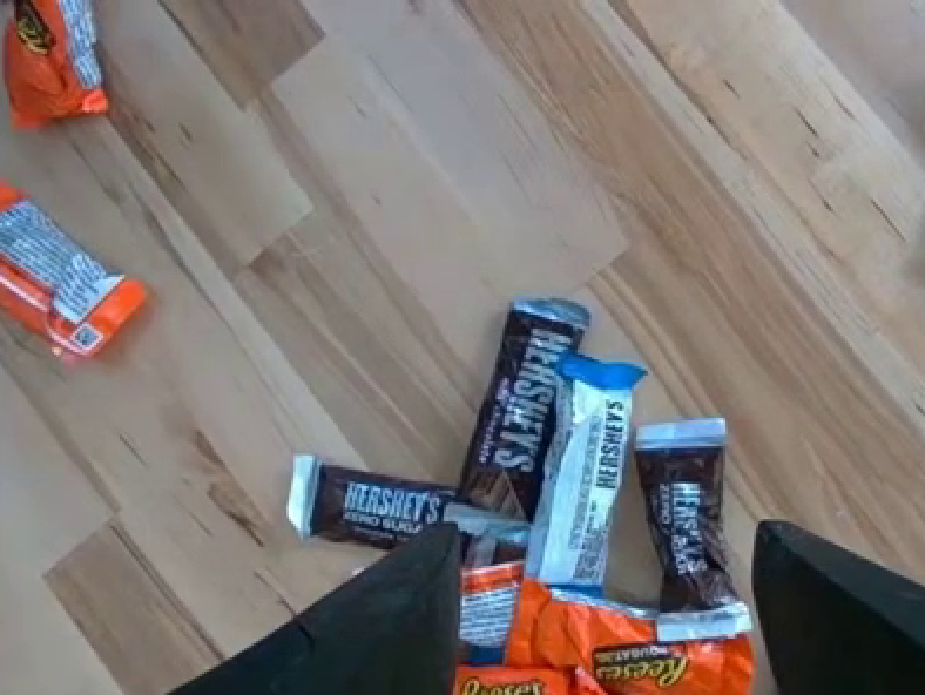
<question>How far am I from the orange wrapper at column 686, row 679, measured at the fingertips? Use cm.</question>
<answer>~16.9 cm</answer>
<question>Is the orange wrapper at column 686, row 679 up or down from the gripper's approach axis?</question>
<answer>down</answer>
